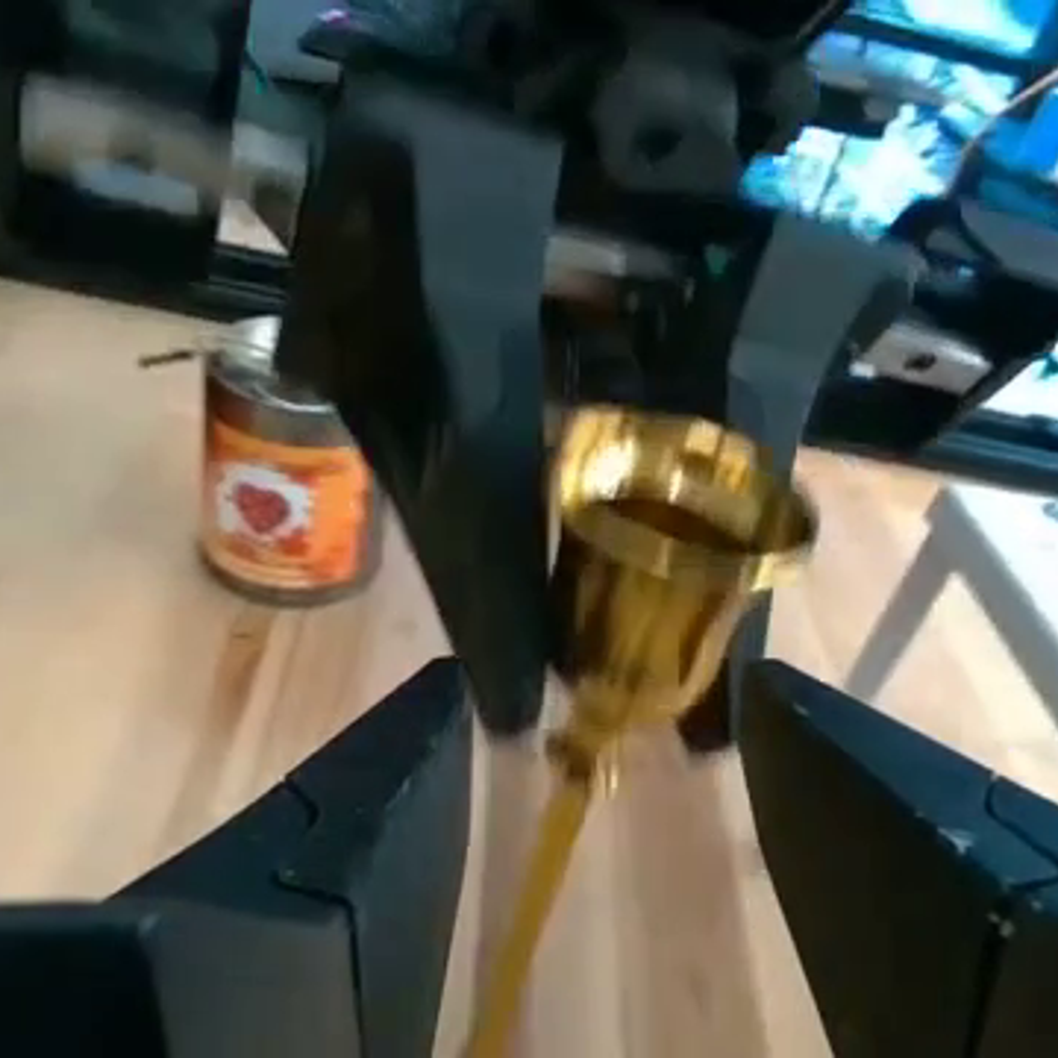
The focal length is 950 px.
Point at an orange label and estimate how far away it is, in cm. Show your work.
Position in the image: (283, 489)
Edges: (203, 498), (362, 524)
Size in the image = sqrt((362 - 203)^2 + (524 - 498)^2) = 161 px
True size: about 6.1 cm
Depth = focal length * true size / size in the image = 950 * 6.1 / 161 = 36.0 cm
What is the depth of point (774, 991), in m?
0.292
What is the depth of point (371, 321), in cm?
14.1
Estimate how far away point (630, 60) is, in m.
0.150
